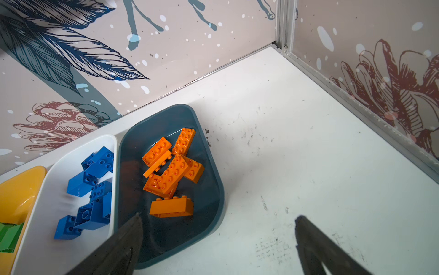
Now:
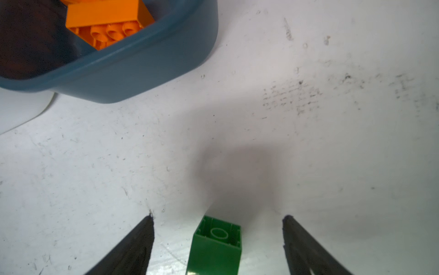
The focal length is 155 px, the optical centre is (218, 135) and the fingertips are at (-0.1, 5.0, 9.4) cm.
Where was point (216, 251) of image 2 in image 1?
out of view
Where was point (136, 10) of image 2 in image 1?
[185, 207]
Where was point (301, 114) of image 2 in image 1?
[281, 264]
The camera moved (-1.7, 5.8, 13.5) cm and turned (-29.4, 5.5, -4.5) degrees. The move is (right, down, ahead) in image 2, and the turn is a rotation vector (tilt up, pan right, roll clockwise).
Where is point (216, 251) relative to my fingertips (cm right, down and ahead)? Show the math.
Match in image 1: out of view, so can't triangulate
Depth by eye ≈ 9.5 cm
Right of the camera ≈ -0.2 cm
Down from the camera ≈ 6.8 cm
From the fingertips = (right, down, depth) - fingertips = (-0.2, 6.8, 9.5) - (-0.1, 5.0, 9.4) = (-0.1, 1.8, 0.1) cm
Between the fingers? maybe
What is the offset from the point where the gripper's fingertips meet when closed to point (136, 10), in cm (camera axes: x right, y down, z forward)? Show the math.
Match in image 1: (185, 207)
Lens distortion: small, but non-square pixels can throw off triangulation
Depth by eye ≈ 11.7 cm
Right of the camera ≈ -6.3 cm
Down from the camera ≈ -8.9 cm
From the fingertips = (right, down, depth) - fingertips = (-6.3, -8.9, 11.7) - (-0.1, 5.0, 9.4) = (-6.2, -13.9, 2.3) cm
Between the fingers? no
